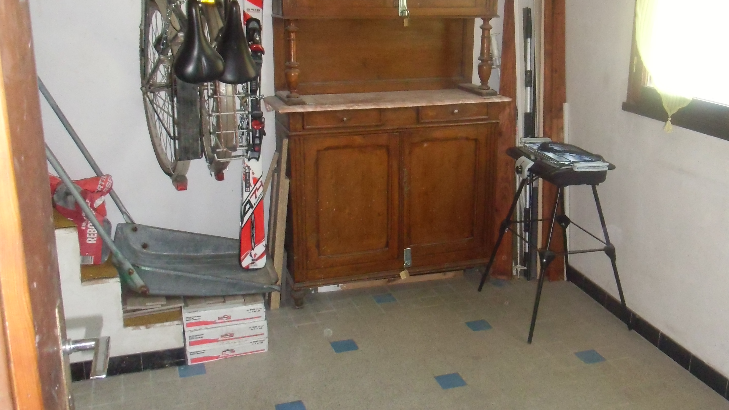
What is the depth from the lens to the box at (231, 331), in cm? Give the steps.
Edges: (185, 337), (267, 326)
Real span across the view: about 34.0 cm
Apparent span = sqrt((267 - 185)^2 + (337 - 326)^2) = 83 px
Focal length: about 750 px
Distance from the camera = focal length * real span / apparent span = 750 * 34.0 / 83 = 307.2 cm
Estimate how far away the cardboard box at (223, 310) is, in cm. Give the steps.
Edges: (181, 314), (264, 304)
Real span across the view: about 33.9 cm
Apparent span = sqrt((264 - 181)^2 + (314 - 304)^2) = 84 px
Distance from the camera = focal length * real span / apparent span = 750 * 33.9 / 84 = 302.7 cm
